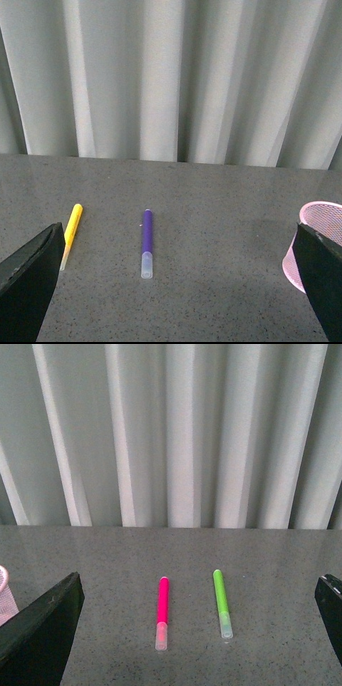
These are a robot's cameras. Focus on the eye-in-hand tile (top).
camera depth of the surface at (21,169) = 24 inches
camera range to the purple pen seen at (147,240) = 17 inches
range to the surface at (213,119) = 24 inches
camera-to-surface at (269,28) distance = 22 inches
the cup seen at (336,222) depth value = 16 inches
extra camera distance the surface at (104,212) compared to the surface at (80,254) = 3 inches
range to the surface at (136,319) = 13 inches
the surface at (69,110) camera range = 26 inches
